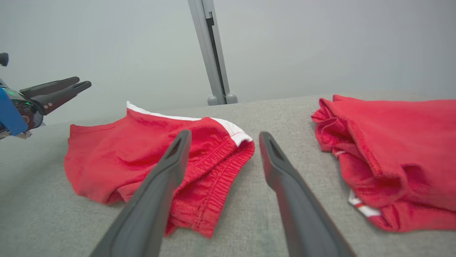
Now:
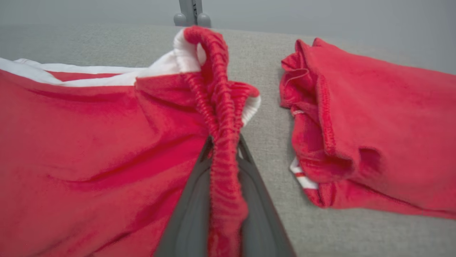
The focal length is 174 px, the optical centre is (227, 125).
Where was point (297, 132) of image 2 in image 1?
[344, 168]
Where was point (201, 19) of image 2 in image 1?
[229, 97]
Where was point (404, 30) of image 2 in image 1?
[413, 71]
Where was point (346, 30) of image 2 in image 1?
[357, 83]
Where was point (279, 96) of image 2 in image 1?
[318, 144]
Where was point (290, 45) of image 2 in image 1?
[313, 104]
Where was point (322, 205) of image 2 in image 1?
[391, 228]
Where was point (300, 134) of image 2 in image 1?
[348, 169]
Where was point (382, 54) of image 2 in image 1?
[398, 95]
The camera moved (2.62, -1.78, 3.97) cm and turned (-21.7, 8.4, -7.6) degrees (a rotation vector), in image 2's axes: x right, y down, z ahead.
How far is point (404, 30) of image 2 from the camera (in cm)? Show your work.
Match in image 1: (413, 71)
Lens distortion: too large to triangulate
Estimated depth ≈ 45.7 cm
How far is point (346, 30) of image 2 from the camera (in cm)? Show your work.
Match in image 1: (357, 83)
Lens distortion: small
Without the rotation = (357, 83) rotated by (21.7, -8.4, 7.6) degrees = (346, 30)
Disparity in x = 346 - 346 = 0 px, too small to triangulate
Estimated depth ≈ 48.3 cm
